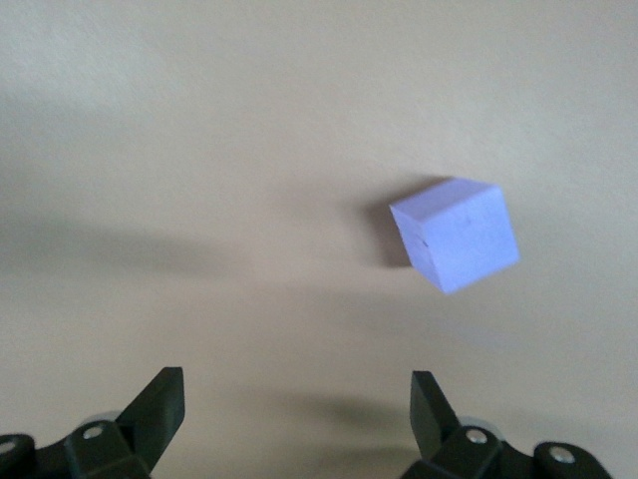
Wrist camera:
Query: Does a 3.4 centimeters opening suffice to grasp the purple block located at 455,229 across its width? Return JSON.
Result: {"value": false}
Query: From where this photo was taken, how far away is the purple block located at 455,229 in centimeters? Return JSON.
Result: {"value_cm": 26.1}
